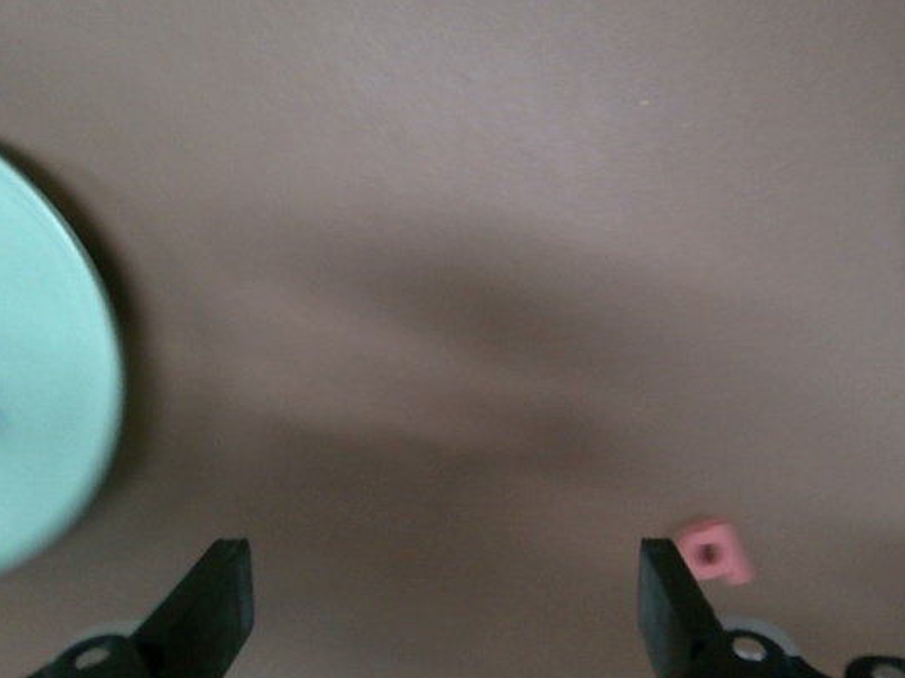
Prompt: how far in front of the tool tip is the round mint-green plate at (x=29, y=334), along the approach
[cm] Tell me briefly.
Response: 11.3 cm more.

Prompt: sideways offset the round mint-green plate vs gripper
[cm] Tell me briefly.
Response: Something like 18.3 cm to the left.

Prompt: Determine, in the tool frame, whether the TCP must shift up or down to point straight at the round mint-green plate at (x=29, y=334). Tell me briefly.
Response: Shift up.

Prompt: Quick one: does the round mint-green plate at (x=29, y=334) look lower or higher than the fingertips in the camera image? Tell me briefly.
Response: In the camera image, the round mint-green plate at (x=29, y=334) appears higher than the fingertips.

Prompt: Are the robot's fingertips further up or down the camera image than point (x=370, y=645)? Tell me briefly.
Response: In the camera image, the robot's fingertips appear further up.

